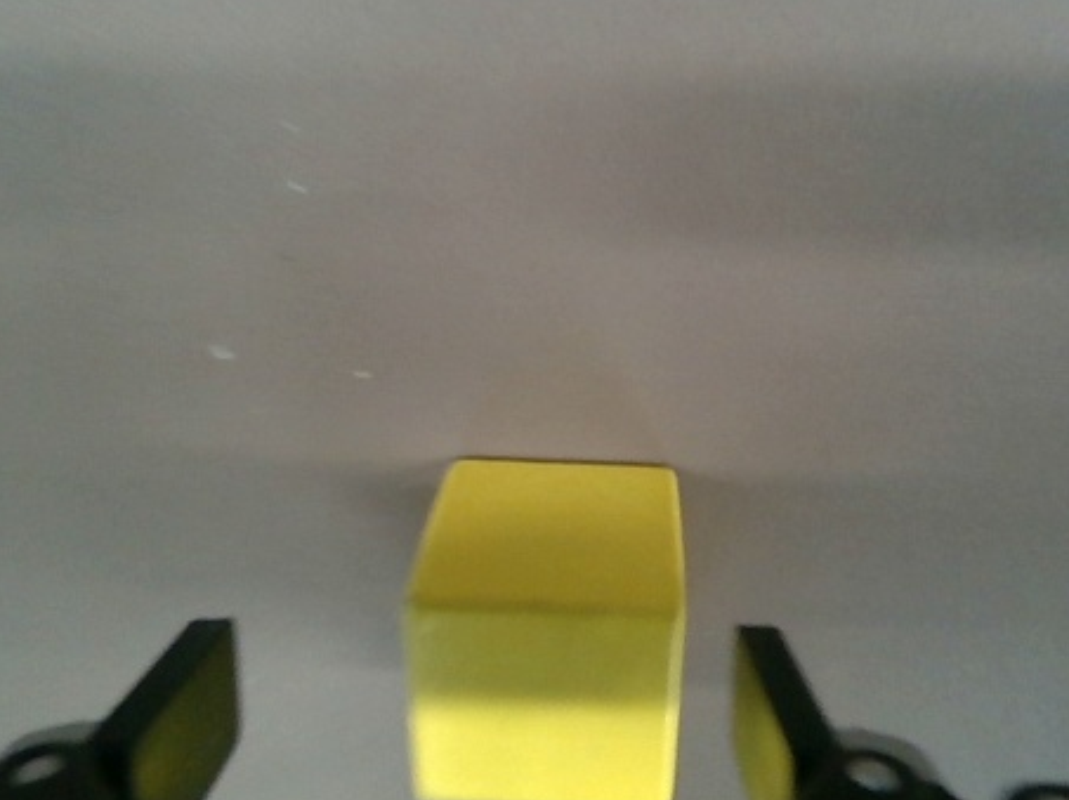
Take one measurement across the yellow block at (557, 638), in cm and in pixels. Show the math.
Actual size ≈ 4.7 cm
Opposite edges: (406, 633), (682, 643)
Apparent size = √((682 − 406)² + (643 − 633)²) = 276 px
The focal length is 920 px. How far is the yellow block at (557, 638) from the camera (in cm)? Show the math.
Depth = focal length × actual size / apparent size = 920 × 4.7 / 276 = 15.7 cm
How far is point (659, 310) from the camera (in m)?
0.185
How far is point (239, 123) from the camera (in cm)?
17.8
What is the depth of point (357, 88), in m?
0.174
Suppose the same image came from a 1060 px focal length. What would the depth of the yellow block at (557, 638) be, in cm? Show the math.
Depth = focal length × actual size / apparent size = 1060 × 4.7 / 276 = 18.1 cm
